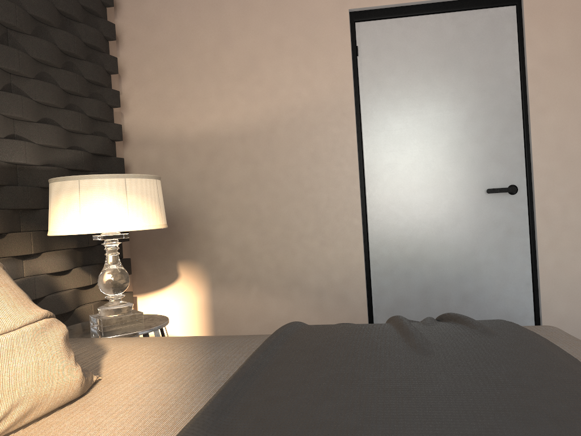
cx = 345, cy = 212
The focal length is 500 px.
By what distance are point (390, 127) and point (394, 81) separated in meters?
0.27

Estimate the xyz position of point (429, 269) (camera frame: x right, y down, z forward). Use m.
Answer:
(0.50, 0.34, 2.98)

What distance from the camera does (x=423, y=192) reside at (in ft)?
9.78

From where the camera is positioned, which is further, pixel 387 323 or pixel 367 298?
pixel 367 298

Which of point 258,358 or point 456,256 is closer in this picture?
point 258,358

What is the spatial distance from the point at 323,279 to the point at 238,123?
1082 mm

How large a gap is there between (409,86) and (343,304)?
4.47 feet

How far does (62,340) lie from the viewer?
0.78 meters

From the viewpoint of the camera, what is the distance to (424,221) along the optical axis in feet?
9.79

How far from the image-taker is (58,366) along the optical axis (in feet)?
2.47

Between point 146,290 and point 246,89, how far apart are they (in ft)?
4.61

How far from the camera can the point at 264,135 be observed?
9.96ft

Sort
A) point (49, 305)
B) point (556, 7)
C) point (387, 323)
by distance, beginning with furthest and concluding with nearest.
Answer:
point (556, 7), point (49, 305), point (387, 323)

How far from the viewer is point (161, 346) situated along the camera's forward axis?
45.7 inches

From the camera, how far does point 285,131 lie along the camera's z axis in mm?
3021

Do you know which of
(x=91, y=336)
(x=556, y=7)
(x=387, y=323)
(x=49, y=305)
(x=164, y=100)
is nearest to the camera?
(x=387, y=323)

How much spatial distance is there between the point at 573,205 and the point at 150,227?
2234mm

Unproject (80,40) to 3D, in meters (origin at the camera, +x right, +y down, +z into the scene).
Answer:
(-1.40, -0.92, 2.65)

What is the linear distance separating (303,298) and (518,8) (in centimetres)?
212

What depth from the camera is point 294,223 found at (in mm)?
3023

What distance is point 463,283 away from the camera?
2960mm

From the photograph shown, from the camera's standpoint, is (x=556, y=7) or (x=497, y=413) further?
(x=556, y=7)

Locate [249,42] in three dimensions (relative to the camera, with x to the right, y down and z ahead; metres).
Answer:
(-0.58, -1.04, 3.04)
